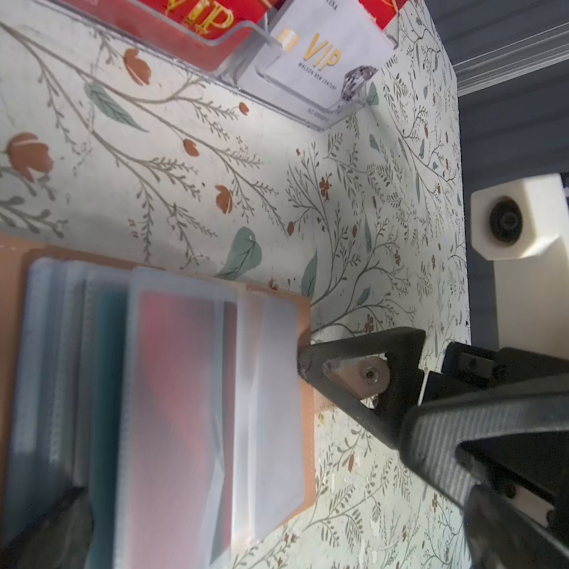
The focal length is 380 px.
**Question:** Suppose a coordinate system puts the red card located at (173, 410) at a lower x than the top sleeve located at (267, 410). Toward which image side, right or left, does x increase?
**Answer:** right

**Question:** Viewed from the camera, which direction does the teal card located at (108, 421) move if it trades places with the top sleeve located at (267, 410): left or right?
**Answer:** right

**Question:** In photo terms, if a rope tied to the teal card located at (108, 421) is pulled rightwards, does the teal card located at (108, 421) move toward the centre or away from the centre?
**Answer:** toward the centre

